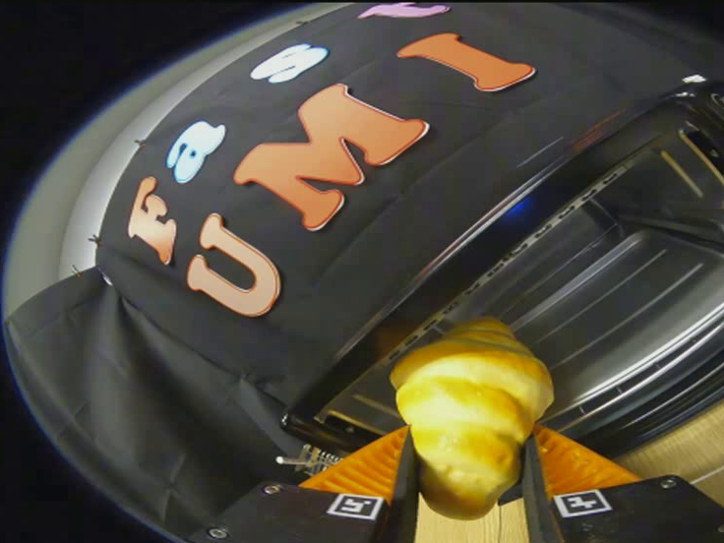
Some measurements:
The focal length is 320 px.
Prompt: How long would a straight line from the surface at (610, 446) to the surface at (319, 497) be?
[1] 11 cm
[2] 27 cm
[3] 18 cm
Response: [3] 18 cm

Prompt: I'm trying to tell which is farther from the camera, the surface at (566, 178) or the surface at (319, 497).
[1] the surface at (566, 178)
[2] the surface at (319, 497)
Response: [1] the surface at (566, 178)

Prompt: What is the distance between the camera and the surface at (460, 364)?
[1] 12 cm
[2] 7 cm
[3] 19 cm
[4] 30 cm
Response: [1] 12 cm

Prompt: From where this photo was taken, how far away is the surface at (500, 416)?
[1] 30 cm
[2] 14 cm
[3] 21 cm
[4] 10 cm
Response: [4] 10 cm

